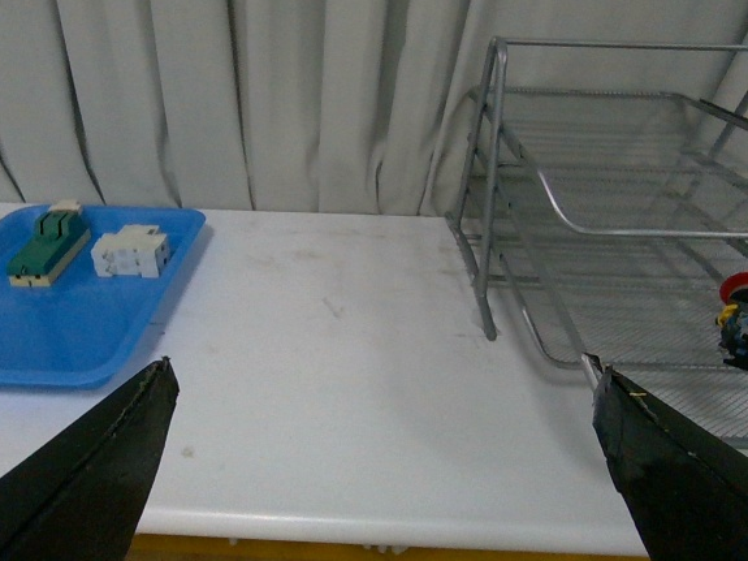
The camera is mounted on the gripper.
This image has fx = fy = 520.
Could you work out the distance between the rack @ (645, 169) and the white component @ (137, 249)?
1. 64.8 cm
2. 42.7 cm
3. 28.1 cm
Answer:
1.
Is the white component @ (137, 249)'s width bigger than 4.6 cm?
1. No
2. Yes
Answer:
2.
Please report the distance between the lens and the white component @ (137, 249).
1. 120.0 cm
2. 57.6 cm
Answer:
2.
